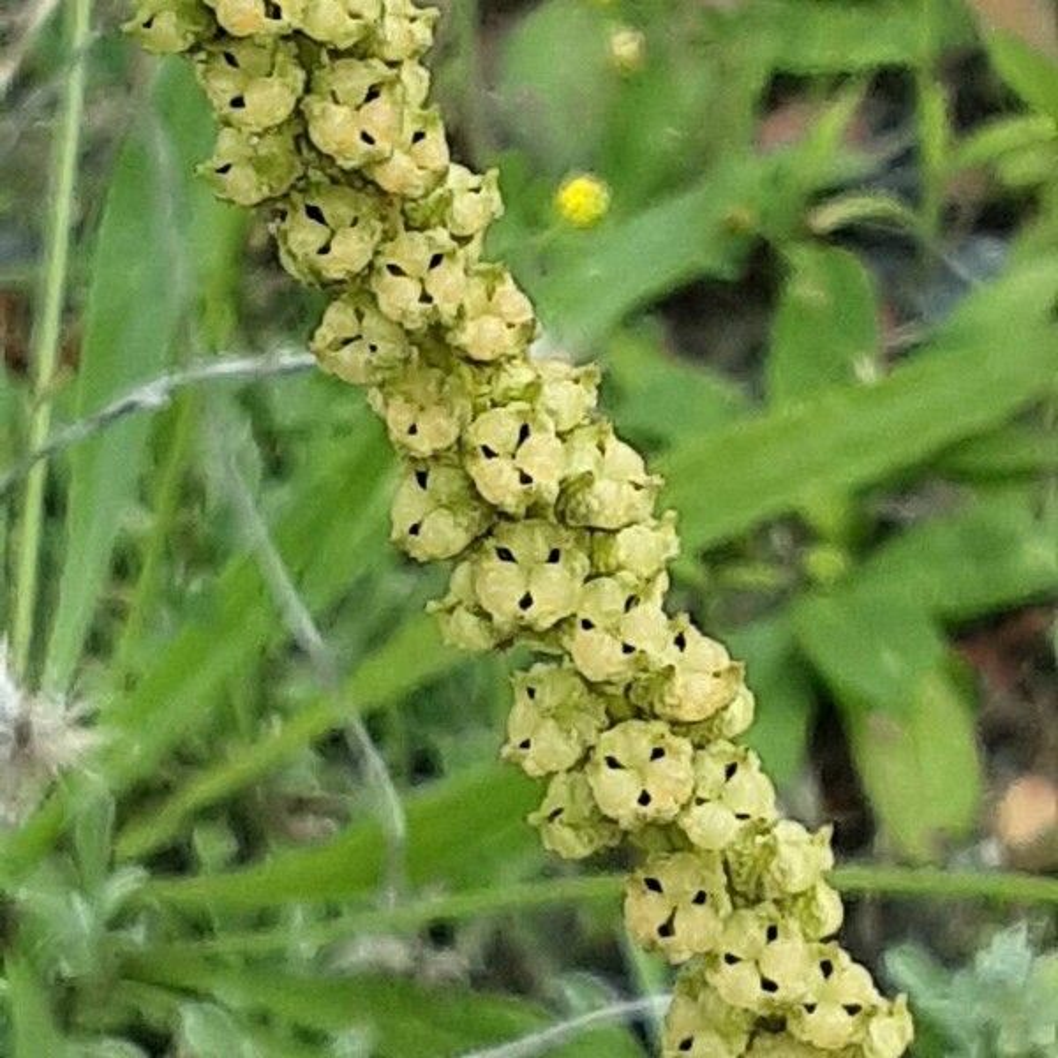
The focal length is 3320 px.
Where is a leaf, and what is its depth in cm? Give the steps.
Location: (119, 364)
Endpoints: (60, 686), (193, 94)
Apparent size = sqrt((193 - 60)**2 + (686 - 94)**2) = 607 px
Physical size ~ 4.5 cm
Depth = focal length * physical size / apparent size = 3320 * 4.5 / 607 = 24.6 cm
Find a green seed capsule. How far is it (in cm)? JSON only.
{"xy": [678, 905], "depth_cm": 16.8}
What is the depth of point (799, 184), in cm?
28.2
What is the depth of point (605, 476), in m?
0.159
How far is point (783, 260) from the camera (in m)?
0.284
